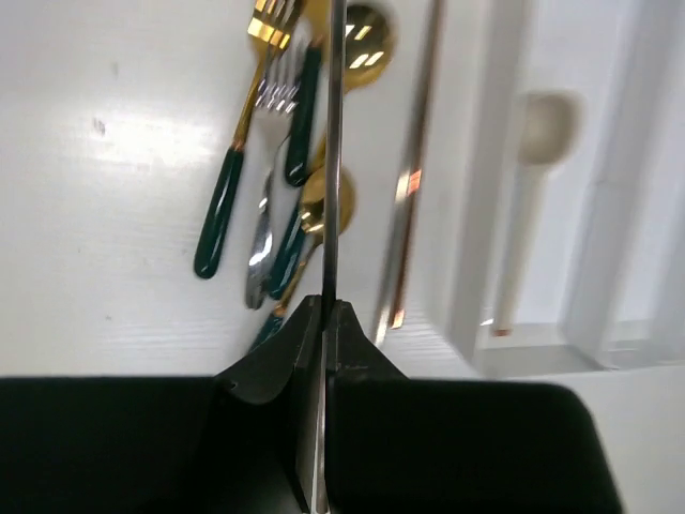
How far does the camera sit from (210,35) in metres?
0.23

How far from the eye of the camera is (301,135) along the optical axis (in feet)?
0.82

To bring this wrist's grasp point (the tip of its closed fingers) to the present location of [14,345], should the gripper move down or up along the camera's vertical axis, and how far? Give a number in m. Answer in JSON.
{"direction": "down", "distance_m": 0.035}

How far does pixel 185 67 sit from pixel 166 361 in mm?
184

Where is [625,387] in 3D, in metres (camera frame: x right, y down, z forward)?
(0.259, 0.116, 0.381)

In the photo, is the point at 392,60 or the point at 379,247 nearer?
the point at 392,60

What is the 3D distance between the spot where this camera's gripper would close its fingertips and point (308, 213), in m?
0.12

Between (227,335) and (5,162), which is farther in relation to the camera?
(227,335)

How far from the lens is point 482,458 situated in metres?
0.03

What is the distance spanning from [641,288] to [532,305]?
100 millimetres

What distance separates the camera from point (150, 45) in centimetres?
22.5

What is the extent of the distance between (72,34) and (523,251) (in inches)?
12.23

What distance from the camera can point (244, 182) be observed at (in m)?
0.26

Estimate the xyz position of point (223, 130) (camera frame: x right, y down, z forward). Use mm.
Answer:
(-70, -76, 245)

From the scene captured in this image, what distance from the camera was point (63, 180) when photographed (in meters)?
0.23

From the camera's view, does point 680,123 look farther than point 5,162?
Yes

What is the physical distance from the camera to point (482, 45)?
0.860 ft

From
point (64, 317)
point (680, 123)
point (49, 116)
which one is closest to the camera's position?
point (49, 116)

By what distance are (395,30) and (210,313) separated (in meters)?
0.21

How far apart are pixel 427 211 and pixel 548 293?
0.411 ft

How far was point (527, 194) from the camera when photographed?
0.30 m

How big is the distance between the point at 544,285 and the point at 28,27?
362 millimetres

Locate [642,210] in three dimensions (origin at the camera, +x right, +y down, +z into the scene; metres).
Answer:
(0.232, -0.039, 0.321)

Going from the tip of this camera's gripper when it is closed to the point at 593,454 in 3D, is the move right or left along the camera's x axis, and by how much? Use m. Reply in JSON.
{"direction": "right", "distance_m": 0.025}

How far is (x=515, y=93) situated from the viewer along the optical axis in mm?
239

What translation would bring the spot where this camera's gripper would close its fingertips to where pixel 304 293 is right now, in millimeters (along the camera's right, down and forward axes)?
(-20, 6, 138)

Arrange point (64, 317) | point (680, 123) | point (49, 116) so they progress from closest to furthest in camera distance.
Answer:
1. point (49, 116)
2. point (64, 317)
3. point (680, 123)
